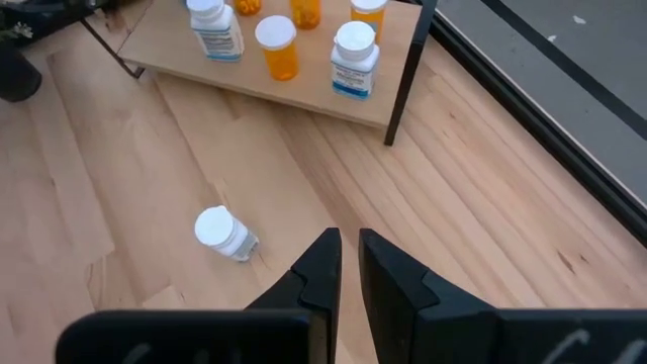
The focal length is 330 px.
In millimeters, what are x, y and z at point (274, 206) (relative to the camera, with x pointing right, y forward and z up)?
(-57, 412, -30)

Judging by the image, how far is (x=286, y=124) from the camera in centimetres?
45.3

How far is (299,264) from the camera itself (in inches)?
3.06

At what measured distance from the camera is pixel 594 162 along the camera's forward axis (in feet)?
1.270

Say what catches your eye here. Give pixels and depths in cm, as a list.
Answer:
- bottles (283, 46): 36.5 cm

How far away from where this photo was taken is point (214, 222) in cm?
32.4

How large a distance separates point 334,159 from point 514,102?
9.73 inches

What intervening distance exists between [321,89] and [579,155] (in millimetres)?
326

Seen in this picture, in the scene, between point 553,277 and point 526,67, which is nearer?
point 553,277

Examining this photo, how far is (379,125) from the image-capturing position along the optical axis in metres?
0.398

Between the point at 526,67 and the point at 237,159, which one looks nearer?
the point at 237,159

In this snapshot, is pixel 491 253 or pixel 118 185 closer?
pixel 491 253

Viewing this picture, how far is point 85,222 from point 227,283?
21.1cm

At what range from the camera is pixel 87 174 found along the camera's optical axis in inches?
17.65

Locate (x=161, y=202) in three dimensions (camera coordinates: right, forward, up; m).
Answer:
(-0.206, 0.426, -0.025)

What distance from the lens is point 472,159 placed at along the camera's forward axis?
1.368ft

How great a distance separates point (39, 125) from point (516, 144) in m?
0.672

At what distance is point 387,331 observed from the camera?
0.255ft
